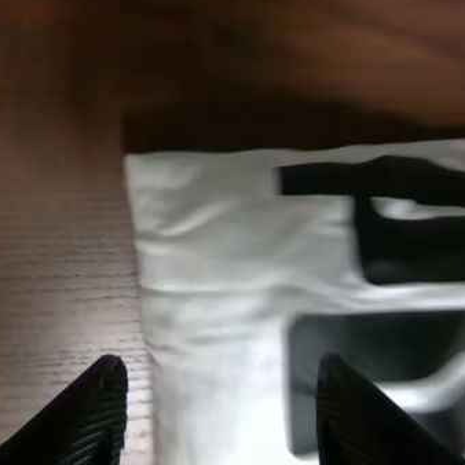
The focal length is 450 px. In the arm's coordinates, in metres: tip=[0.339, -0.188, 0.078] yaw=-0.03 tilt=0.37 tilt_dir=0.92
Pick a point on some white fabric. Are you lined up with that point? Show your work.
White fabric: pixel (245, 256)
Where the gripper would land: (170, 292)
Error right in the image ≈ 0.025 m
Error up in the image ≈ 0.012 m
Image right, in the arm's axes = (cos(yaw), sin(yaw)) = (cos(-0.03), sin(-0.03)) = (1.000, -0.030)
Image up, in the arm's axes = (-sin(yaw), cos(yaw)) = (0.030, 1.000)
Move = error right · image right + error up · image up = 0.025 · (1.000, -0.030) + 0.012 · (0.030, 1.000) = (0.025, 0.011) m
New position = tip + move = (0.339, -0.188) + (0.025, 0.011) = (0.364, -0.177) m
Length of the move = √(0.025² + 0.011²) = 0.027 m
Lined up (within 0.02 m)? 0.027 ≥ 0.02, so no
